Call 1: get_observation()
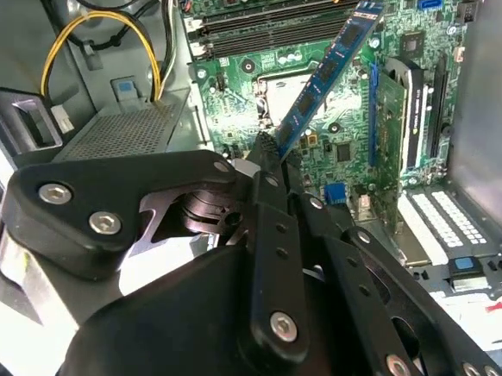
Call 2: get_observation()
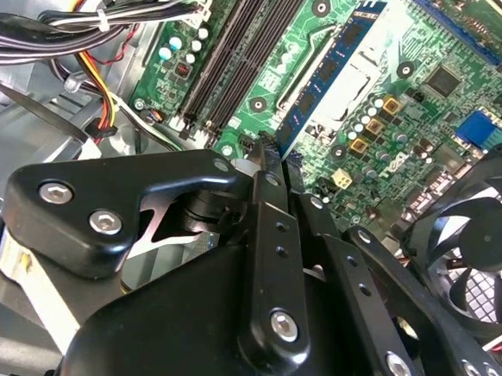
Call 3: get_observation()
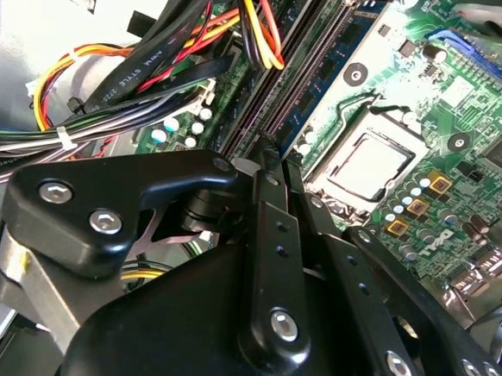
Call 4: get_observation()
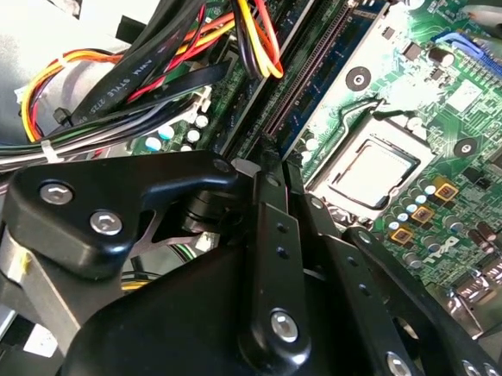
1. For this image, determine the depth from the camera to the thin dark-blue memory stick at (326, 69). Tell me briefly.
5.9 inches, roughly.
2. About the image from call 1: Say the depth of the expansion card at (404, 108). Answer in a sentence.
The expansion card at (404, 108) sits about 10.2 inches away.
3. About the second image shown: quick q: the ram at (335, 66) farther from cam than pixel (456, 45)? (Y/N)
N.
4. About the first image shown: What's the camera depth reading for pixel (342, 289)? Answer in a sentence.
Pixel (342, 289) sits about 3.2 inches away.
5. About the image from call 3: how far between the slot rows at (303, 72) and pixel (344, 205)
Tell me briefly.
About 3.4 inches.
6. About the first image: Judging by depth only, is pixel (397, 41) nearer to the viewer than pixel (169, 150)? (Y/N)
N.
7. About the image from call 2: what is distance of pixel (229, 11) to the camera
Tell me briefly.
Somewhere near 8.3 inches.
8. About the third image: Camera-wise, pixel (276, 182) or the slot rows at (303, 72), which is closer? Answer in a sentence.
Pixel (276, 182) is the nearer one.
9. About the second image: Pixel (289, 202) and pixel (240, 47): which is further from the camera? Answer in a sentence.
It's pixel (240, 47).
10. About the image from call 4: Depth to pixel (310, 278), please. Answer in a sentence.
The camera is 3.6 inches from pixel (310, 278).
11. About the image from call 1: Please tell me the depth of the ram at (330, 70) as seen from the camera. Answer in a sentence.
I'd estimate 5.9 inches.
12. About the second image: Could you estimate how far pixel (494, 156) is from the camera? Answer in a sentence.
The depth is 8.4 inches.
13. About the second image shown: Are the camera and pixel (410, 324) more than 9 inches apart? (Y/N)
N.
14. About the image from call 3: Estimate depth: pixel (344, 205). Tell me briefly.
About 8.2 inches.
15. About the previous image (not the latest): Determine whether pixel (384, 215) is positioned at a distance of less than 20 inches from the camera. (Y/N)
Y.
